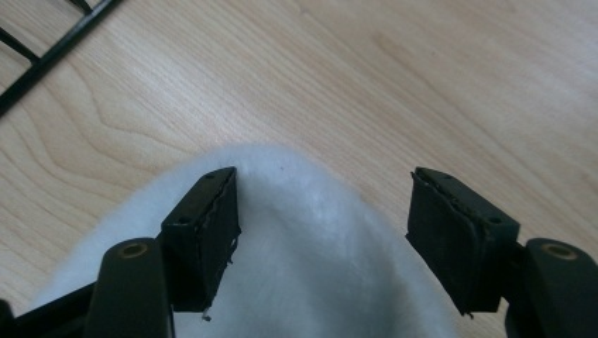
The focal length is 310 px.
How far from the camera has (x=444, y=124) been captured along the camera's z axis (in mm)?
139

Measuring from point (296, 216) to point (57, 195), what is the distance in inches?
3.88

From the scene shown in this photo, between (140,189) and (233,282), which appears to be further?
(140,189)

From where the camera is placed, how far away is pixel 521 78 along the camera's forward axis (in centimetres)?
14.6

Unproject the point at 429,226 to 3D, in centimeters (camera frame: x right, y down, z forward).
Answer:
(3.7, 1.6, 8.7)

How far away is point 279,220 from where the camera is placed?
10.7 centimetres

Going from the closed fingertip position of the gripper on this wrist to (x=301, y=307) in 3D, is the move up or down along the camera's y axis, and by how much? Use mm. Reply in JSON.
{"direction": "down", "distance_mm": 40}

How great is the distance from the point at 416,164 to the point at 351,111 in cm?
3.7

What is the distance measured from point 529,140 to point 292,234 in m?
0.120

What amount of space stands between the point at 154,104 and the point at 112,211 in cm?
4.8

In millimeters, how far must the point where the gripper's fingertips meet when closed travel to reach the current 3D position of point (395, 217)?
40

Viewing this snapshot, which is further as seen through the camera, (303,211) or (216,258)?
(303,211)

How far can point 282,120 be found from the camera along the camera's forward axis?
134 mm

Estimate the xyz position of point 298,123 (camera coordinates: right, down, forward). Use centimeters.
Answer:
(0.0, -2.0, 13.5)

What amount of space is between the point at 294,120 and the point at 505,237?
0.091 meters

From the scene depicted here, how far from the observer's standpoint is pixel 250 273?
102 millimetres

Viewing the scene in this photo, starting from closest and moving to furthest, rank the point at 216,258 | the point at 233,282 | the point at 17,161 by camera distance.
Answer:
1. the point at 216,258
2. the point at 233,282
3. the point at 17,161

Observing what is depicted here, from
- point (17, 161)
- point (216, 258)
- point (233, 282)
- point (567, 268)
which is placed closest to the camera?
point (567, 268)

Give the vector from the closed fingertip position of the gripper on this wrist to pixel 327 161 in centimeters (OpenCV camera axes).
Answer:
(0.4, -1.0, 2.0)

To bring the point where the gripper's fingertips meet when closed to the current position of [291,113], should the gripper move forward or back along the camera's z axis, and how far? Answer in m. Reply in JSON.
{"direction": "forward", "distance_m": 0.023}

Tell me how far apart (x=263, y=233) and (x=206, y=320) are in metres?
0.032

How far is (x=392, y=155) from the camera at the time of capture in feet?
0.444

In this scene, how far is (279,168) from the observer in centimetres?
11.0

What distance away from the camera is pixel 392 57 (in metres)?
0.143

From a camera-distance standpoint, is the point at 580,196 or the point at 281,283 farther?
the point at 580,196

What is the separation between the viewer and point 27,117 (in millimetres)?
127

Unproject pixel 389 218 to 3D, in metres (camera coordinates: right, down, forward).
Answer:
(0.039, 0.021, 0.130)
